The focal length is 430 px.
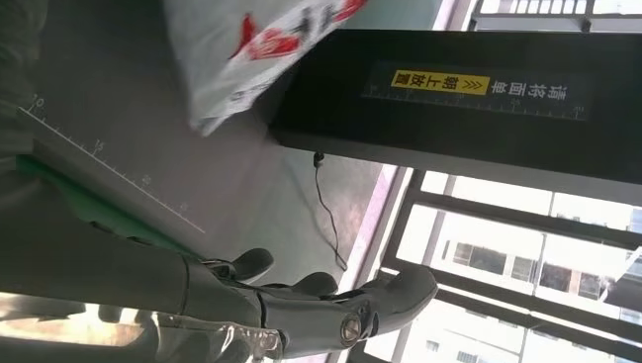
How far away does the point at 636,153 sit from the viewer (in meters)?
0.291

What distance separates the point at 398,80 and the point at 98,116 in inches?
10.01

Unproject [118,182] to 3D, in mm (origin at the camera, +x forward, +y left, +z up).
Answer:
(295, 141, -1)

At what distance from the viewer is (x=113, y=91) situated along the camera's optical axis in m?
0.278

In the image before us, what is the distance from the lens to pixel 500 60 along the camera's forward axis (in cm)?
36.3

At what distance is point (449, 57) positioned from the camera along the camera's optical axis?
1.265 ft

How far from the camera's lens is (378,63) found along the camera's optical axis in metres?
0.416

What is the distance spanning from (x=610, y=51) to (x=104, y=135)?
37.7 centimetres

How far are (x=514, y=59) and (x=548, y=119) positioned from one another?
0.065 meters

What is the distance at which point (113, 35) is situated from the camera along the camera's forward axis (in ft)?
0.890

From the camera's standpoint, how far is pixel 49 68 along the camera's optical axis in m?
0.242

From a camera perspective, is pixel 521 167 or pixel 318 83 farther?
pixel 318 83

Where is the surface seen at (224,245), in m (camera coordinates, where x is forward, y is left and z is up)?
(0.410, 0.093, -0.062)

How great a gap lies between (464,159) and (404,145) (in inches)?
2.05

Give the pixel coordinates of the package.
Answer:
(271,12)

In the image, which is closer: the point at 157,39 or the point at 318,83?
the point at 157,39

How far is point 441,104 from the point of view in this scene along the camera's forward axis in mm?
369
